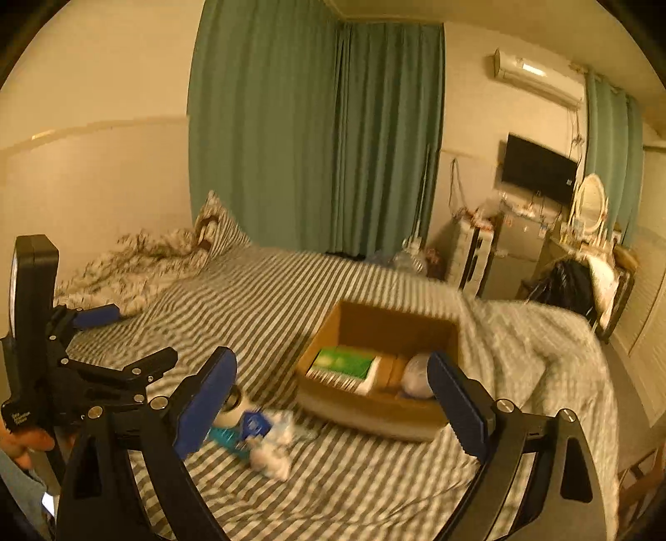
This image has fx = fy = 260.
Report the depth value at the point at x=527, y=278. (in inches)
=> approx. 59.3 inches
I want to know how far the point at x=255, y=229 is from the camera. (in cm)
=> approx. 132.9 centimeters
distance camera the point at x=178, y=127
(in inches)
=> approx. 26.0 inches
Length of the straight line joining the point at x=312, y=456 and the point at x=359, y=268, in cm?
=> approx. 54.1 centimeters
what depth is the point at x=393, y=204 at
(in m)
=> approx. 2.102 meters
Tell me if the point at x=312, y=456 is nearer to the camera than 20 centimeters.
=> no
